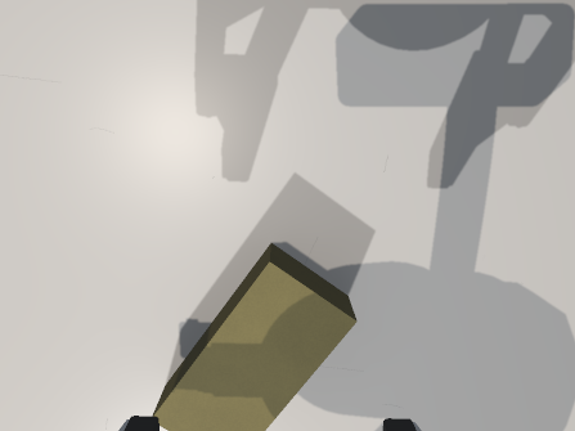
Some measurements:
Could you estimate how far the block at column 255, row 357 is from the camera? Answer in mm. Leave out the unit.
173
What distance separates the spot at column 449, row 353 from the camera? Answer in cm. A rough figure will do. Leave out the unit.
20
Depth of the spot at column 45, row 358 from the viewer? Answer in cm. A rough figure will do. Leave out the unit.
20
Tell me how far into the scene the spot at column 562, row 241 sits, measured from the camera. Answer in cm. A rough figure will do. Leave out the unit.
19
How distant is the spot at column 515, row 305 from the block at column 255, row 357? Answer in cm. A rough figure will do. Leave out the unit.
11
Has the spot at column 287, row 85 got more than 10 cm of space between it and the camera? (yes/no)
Yes.
